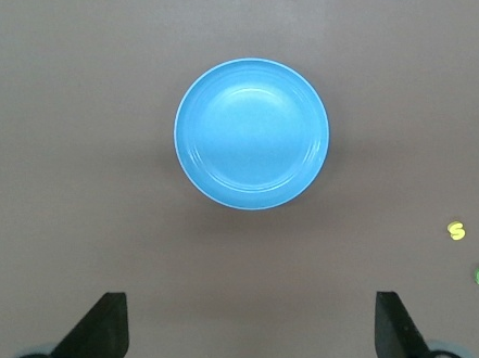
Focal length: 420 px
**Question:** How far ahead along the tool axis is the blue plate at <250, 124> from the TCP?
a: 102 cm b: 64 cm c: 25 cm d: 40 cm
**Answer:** d

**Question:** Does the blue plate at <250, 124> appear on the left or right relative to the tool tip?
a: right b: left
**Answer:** b

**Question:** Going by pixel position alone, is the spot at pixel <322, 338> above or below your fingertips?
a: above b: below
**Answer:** b

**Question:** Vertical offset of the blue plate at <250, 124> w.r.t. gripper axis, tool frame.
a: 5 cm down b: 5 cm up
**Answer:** b

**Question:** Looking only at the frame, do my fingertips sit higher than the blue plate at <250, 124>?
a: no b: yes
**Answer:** a

